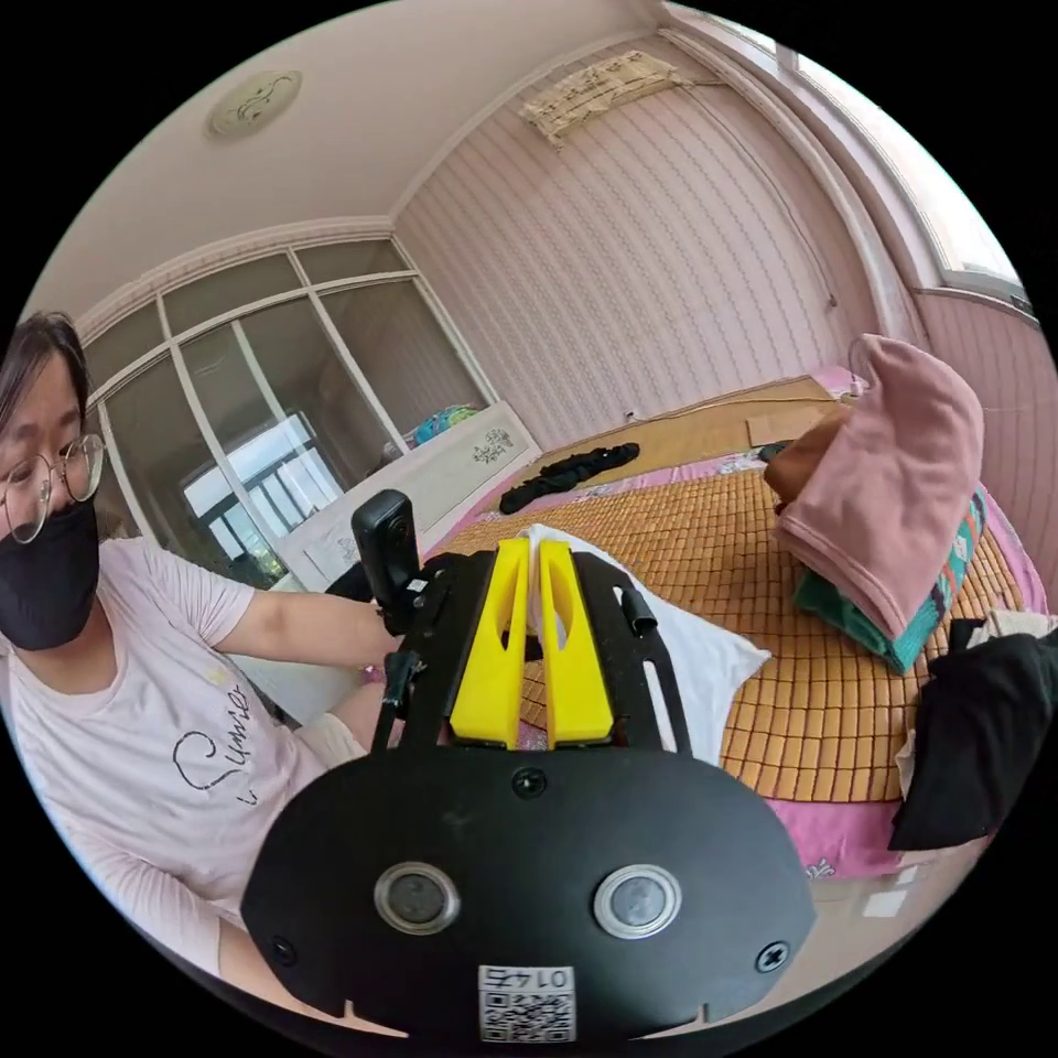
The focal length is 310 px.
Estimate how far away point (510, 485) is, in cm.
188.9
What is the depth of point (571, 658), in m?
0.07
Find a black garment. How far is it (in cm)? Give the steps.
Pixel: (563, 475)
Opposite edges: (500, 501), (637, 445)
Span in the image = √((637 - 500)² + (501 - 445)²) = 148 px
Real span ≈ 73.7 cm
Distance from the camera = focal length · real span / span in the image = 310 · 73.7 / 148 = 154.4 cm
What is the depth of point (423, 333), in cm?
204.9
